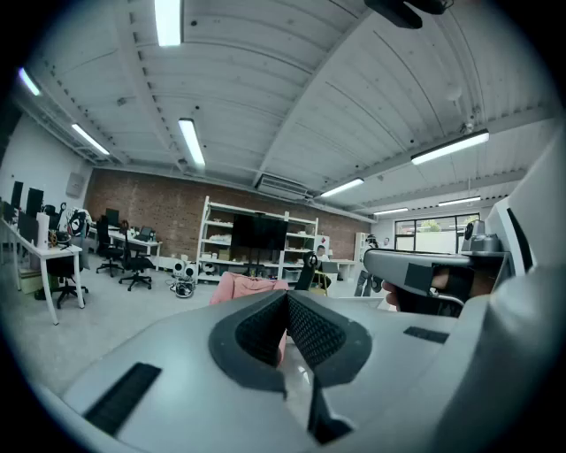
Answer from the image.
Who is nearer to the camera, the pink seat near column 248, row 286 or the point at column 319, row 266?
pink seat near column 248, row 286
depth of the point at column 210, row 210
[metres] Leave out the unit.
3.22
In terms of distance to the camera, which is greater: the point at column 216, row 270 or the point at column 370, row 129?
point at column 216, row 270
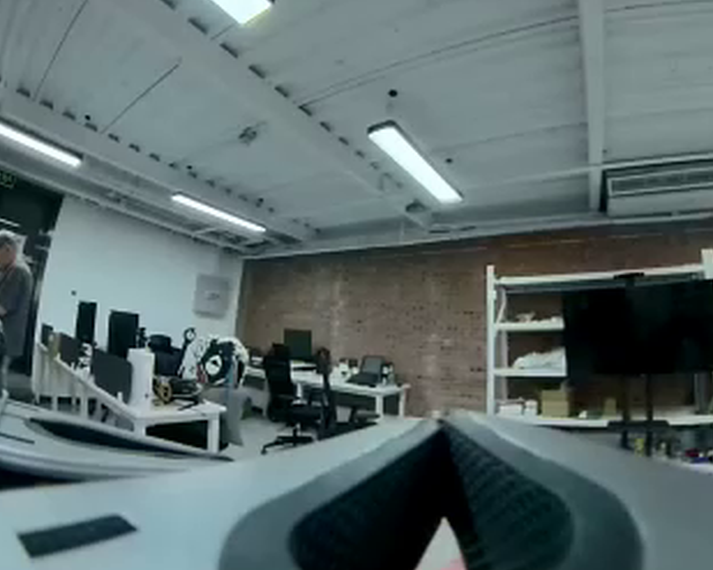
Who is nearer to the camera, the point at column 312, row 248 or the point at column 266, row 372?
point at column 266, row 372
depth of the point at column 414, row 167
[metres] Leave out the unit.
2.41
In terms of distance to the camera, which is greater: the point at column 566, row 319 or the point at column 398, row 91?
point at column 566, row 319
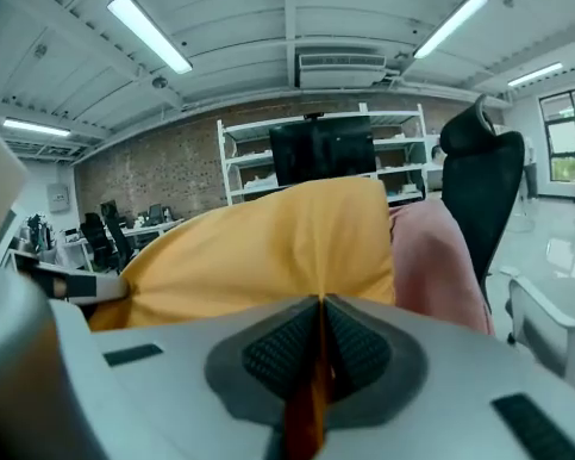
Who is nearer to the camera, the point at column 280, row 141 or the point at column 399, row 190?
point at column 280, row 141
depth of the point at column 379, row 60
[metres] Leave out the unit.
1.65
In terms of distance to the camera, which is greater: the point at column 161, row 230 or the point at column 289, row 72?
point at column 161, row 230
